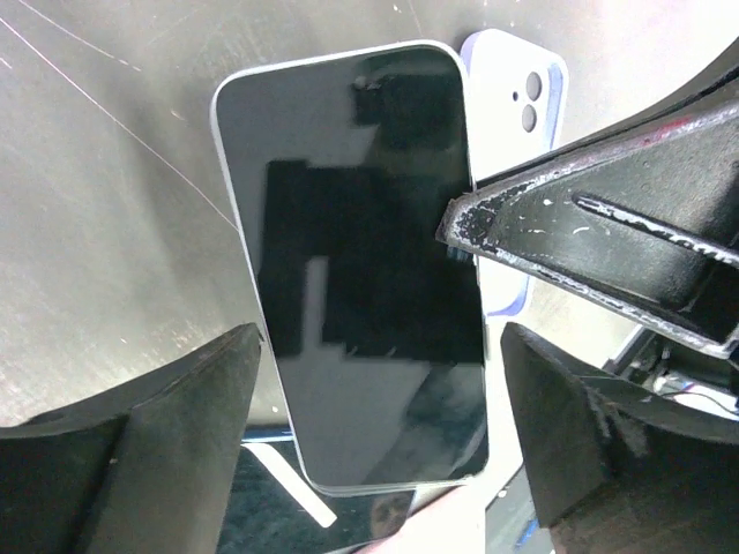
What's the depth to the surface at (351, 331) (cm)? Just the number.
14.2
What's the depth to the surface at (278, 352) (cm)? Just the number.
14.4
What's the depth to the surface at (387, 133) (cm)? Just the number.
12.2
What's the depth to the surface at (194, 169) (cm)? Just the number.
16.5
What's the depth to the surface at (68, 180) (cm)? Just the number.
14.4
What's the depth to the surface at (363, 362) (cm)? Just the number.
14.5
